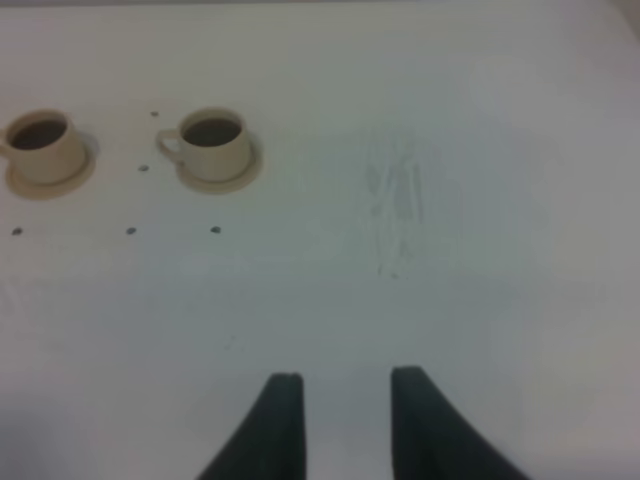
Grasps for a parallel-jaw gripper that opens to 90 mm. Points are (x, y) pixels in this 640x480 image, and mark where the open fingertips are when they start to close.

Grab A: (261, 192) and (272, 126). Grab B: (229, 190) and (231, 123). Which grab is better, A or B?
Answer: B

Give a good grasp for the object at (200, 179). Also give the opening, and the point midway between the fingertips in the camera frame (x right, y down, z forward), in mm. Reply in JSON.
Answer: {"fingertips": [[159, 157], [265, 158]], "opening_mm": 89, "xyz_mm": [-88, -72, 504]}

